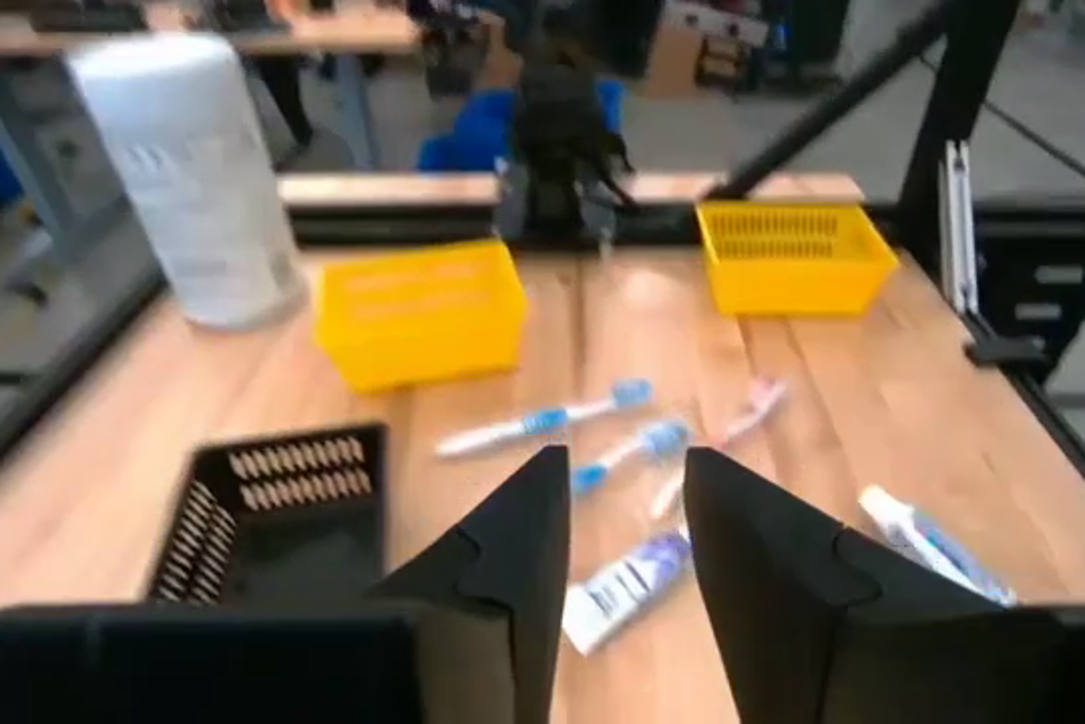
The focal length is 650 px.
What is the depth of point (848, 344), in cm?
53.2
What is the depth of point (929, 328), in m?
0.55
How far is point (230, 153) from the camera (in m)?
0.49
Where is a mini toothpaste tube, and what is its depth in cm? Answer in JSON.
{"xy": [621, 590], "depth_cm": 34.6}
